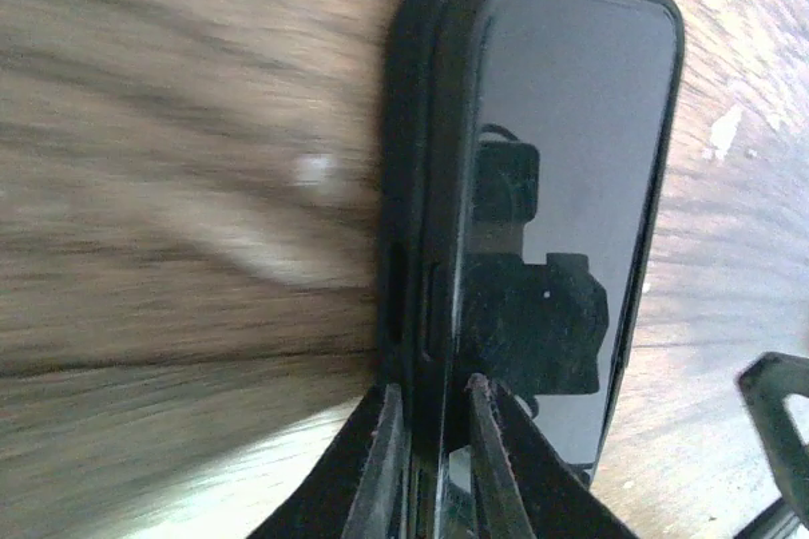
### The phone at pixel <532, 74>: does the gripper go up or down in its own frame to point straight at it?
It's up in the gripper's frame.

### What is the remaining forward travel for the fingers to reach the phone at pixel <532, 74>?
That'd be 0.6 in.

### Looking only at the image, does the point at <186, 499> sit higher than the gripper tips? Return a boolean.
False.

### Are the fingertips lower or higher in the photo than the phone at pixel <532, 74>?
In the photo, the fingertips appear lower than the phone at pixel <532, 74>.

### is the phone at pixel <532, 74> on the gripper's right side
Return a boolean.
True

